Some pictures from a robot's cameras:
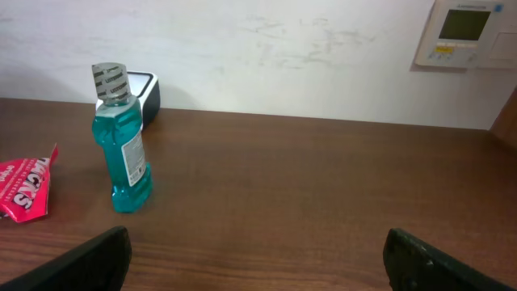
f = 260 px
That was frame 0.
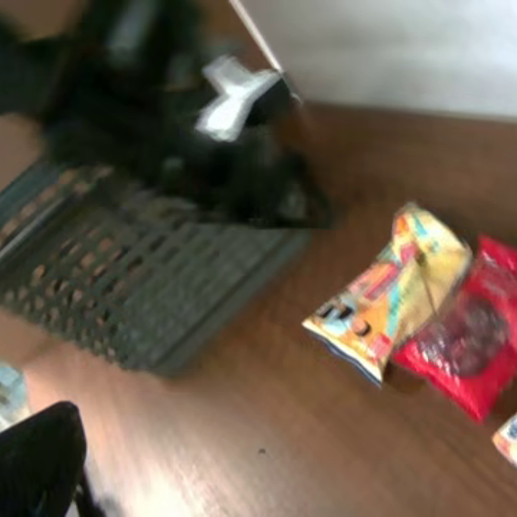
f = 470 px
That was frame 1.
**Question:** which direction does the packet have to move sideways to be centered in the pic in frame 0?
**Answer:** Right.

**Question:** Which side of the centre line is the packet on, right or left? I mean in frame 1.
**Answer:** Right.

